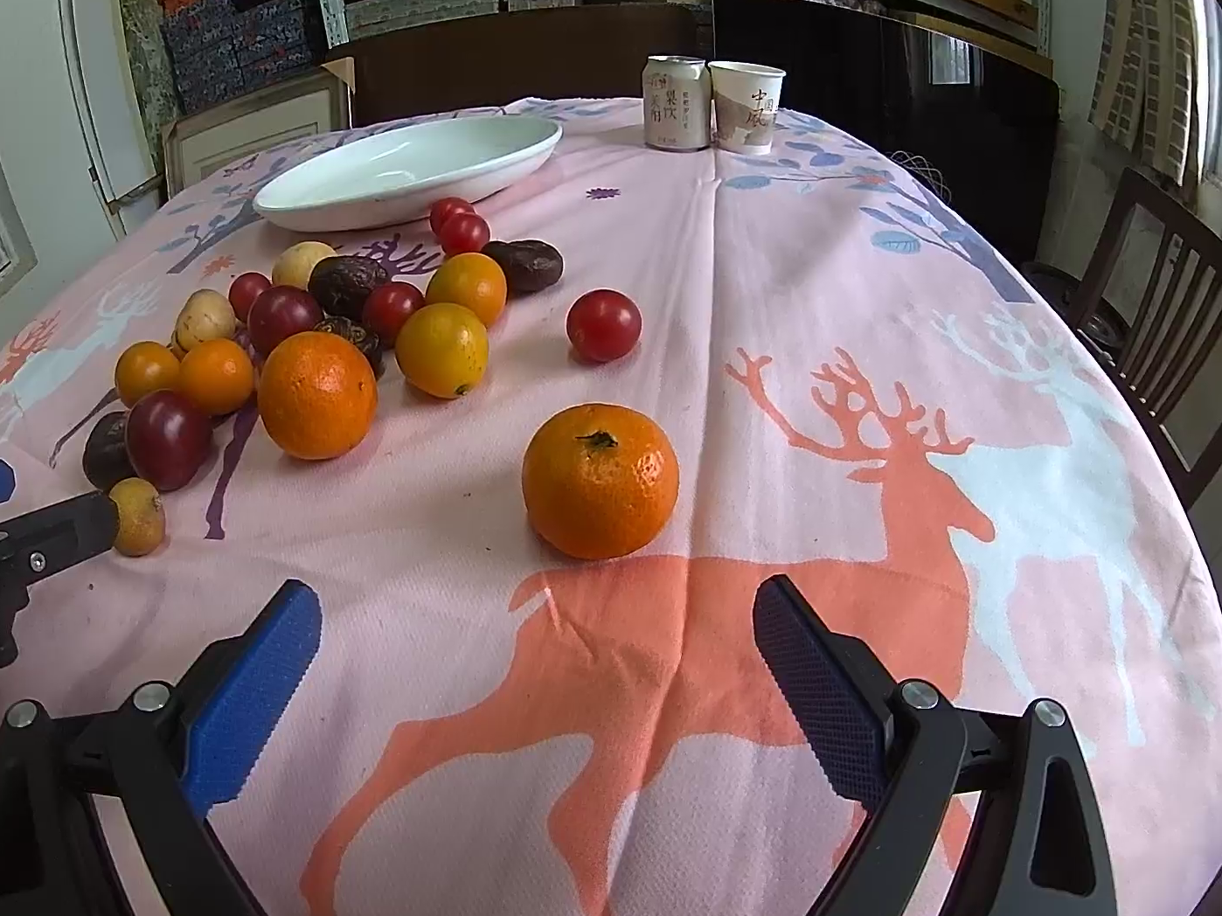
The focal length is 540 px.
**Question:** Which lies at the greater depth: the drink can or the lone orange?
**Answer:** drink can

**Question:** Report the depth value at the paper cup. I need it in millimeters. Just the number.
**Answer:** 387

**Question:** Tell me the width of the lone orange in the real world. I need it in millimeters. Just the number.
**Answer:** 42

